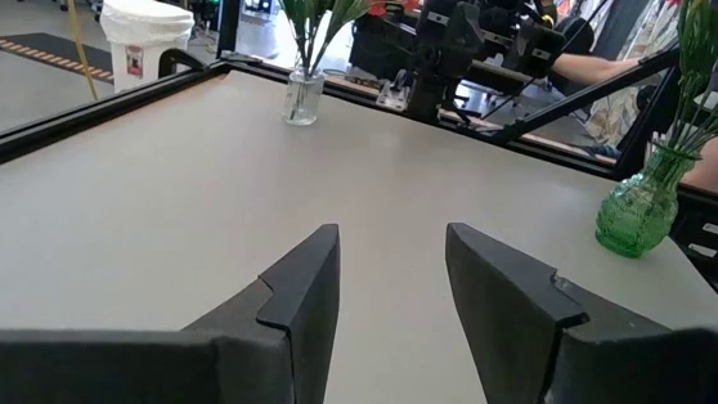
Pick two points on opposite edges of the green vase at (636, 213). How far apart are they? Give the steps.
Physical size ≈ 13.1 cm
Opposite edges: (620, 253), (665, 146)
Size in pixels = √((665 − 620)² + (253 − 146)²) = 116 px
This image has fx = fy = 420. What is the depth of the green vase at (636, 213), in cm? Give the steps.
Distance = focal length × physical size / size in pixels = 420 × 13.1 / 116 = 47.4 cm
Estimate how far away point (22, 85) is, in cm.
231.5
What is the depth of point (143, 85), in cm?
58.5
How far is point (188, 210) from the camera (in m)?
0.368
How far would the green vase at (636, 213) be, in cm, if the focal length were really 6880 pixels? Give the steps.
Distance = focal length × physical size / size in pixels = 6880 × 13.1 / 116 = 777.0 cm
